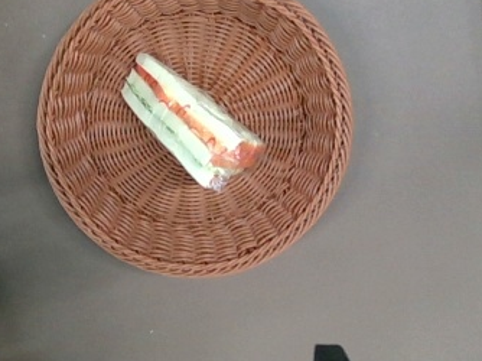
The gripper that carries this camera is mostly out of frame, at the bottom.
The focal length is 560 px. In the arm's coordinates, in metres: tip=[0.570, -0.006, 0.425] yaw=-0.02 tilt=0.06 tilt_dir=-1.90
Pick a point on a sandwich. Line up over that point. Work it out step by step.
Sandwich: pixel (191, 120)
Where the gripper would land: (184, 154)
Error right in the picture ≈ 0.005 m
Error up in the picture ≈ 0.026 m
Picture right, in the arm's axes = (cos(yaw), sin(yaw)) = (cos(-0.02), sin(-0.02)) = (1.000, -0.020)
Picture up, in the arm's axes = (-sin(yaw), cos(yaw)) = (0.020, 1.000)
Move = error right × picture right + error up × picture up = 0.005 × (1.000, -0.020) + 0.026 × (0.020, 1.000) = (0.006, 0.026) m
New position = tip + move = (0.570, -0.006) + (0.006, 0.026) = (0.576, 0.020) m
Distance to move = √(0.006² + 0.026²) = 0.027 m
Already lined up (within 0.02 m)? 0.027 ≥ 0.02, so no
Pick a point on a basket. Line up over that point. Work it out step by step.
Basket: pixel (88, 197)
Where the gripper would land: (184, 154)
Error right in the picture ≈ -0.098 m
Error up in the picture ≈ -0.058 m
Picture right, in the arm's axes = (cos(yaw), sin(yaw)) = (cos(-0.02), sin(-0.02)) = (1.000, -0.020)
Picture up, in the arm's axes = (-sin(yaw), cos(yaw)) = (0.020, 1.000)
Move = error right × picture right + error up × picture up = -0.098 × (1.000, -0.020) + (-0.058) × (0.020, 1.000) = (-0.099, -0.056) m
New position = tip + move = (0.570, -0.006) + (-0.099, -0.056) = (0.471, -0.062) m
Distance to move = √((-0.099)² + (-0.056)²) = 0.114 m
Already lined up (within 0.02 m)? 0.114 ≥ 0.02, so no
